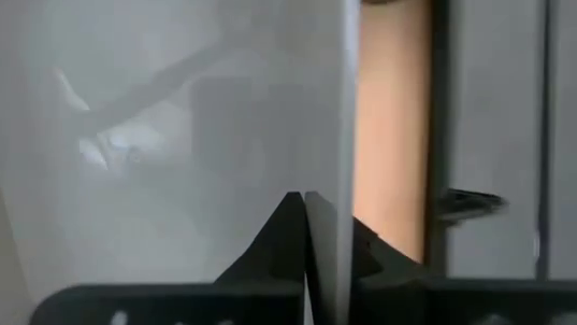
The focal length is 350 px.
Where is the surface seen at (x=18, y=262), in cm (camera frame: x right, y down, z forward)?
(-16.8, 6.2, 20.6)

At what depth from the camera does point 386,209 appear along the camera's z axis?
1.066 ft

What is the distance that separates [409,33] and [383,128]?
0.094 metres

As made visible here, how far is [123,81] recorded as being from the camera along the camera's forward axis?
0.607ft

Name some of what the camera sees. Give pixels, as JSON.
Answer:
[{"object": "grey basket", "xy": [339, 125]}]

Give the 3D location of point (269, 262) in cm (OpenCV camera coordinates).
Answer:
(-0.4, 1.9, 6.6)

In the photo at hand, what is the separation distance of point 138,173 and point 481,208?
1.069 feet

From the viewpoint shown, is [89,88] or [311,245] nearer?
[311,245]

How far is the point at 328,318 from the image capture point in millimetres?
73

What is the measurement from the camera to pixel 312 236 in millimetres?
85

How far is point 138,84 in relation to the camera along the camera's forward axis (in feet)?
0.610

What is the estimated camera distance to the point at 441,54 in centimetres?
33.5

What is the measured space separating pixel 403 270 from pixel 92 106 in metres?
0.186

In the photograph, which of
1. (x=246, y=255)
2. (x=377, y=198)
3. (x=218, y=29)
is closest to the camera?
(x=246, y=255)

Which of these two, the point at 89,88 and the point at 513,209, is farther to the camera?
the point at 513,209

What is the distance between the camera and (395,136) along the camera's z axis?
0.324 metres

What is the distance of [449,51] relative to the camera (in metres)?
0.339

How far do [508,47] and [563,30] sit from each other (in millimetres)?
83
